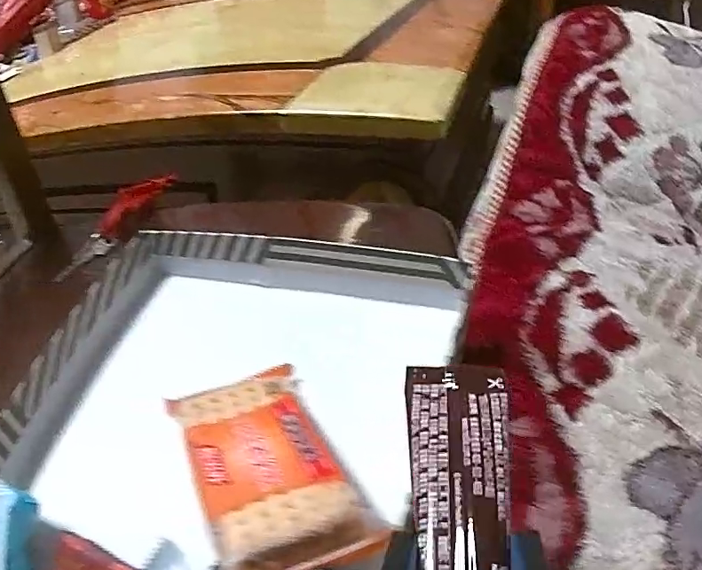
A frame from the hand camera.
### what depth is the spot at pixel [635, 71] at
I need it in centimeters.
About 44.8 cm.

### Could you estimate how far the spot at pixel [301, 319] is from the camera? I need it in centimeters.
About 31.7 cm.

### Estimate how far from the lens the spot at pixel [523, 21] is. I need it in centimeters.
About 131.3 cm.

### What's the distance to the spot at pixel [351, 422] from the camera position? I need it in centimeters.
About 25.9 cm.

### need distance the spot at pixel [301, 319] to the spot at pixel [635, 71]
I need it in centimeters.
About 39.5 cm.

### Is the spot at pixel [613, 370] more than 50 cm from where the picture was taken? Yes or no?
No.

